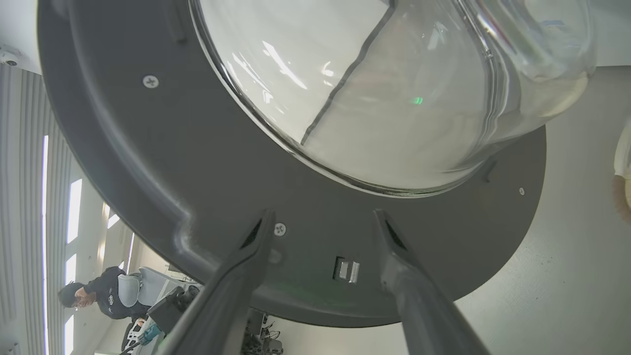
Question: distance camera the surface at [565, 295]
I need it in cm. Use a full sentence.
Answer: Measured from the camera, the surface at [565, 295] is 36.8 cm away.

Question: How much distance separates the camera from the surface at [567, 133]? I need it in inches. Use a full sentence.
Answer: Measured from the camera, the surface at [567, 133] is 17.5 in away.

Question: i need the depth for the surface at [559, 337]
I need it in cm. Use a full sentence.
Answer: Along the camera's viewing axis, the surface at [559, 337] is 35.2 cm out.

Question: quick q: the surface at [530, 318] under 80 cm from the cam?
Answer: Yes.

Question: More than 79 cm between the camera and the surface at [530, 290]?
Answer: No.

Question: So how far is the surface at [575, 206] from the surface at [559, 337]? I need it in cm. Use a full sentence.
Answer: Measured in 3D, the distance from the surface at [575, 206] to the surface at [559, 337] is 21.6 cm.

